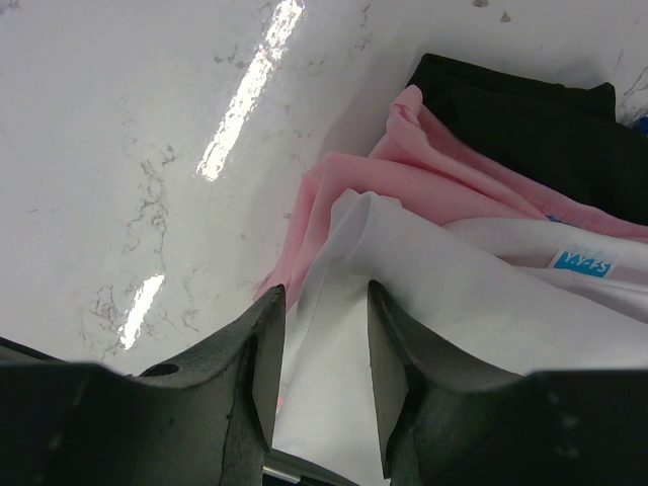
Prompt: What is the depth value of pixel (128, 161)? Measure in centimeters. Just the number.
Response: 20.4

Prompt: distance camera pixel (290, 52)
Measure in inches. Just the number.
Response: 6.9

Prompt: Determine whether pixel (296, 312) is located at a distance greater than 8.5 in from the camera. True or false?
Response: False.

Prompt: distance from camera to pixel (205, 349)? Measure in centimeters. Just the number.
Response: 8.7

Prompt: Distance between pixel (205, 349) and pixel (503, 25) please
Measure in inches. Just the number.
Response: 6.9

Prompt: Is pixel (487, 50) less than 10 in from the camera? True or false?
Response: True.

